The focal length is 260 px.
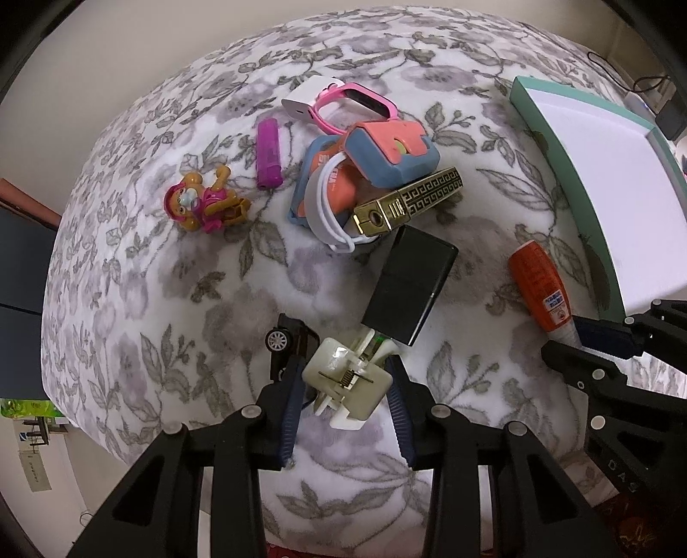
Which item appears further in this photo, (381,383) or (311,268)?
(311,268)

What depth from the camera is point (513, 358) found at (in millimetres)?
128

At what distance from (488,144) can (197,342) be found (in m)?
0.268

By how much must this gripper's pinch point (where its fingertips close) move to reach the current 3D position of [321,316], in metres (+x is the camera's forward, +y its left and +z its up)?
(0.026, 0.012, 0.022)

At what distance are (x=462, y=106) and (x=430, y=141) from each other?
73mm

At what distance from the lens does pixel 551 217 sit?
0.137 meters

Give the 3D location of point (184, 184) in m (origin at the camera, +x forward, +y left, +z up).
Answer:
(0.171, 0.127, 0.089)

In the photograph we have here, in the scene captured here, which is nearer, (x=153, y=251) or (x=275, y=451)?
(x=275, y=451)

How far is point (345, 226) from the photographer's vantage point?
0.149 meters

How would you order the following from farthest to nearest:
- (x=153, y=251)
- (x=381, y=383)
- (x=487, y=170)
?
(x=153, y=251), (x=487, y=170), (x=381, y=383)

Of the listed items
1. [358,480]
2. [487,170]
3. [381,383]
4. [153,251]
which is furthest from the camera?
[153,251]

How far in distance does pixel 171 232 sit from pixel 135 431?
198mm

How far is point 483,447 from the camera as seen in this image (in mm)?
62

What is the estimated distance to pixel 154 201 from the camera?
217mm

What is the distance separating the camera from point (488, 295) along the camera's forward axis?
0.457 feet

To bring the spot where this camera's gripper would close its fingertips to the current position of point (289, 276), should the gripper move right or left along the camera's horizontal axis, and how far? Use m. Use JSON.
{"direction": "left", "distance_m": 0.034}

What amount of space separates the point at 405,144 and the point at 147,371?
26.2 centimetres

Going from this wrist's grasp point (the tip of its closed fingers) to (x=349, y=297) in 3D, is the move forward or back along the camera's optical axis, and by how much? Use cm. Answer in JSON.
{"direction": "forward", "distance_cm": 2.5}

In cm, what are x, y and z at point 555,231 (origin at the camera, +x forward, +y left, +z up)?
(13.5, -14.8, 4.4)

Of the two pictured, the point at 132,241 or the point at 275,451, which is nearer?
the point at 275,451

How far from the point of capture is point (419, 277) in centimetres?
11.2

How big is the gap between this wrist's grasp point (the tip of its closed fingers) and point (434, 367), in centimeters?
5.3

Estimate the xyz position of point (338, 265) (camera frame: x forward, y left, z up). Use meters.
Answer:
(0.161, 0.003, 0.018)

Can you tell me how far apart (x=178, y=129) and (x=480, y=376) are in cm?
40.6

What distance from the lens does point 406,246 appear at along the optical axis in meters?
0.115

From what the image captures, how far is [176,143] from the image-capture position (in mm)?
218

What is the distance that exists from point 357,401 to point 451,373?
0.211ft
